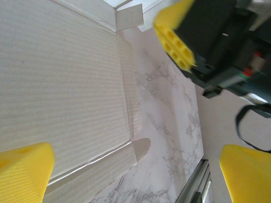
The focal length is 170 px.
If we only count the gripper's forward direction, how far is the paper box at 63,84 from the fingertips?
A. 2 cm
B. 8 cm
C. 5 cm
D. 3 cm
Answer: C
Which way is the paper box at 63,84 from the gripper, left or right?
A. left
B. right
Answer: A
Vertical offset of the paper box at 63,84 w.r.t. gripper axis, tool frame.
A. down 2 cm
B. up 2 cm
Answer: B
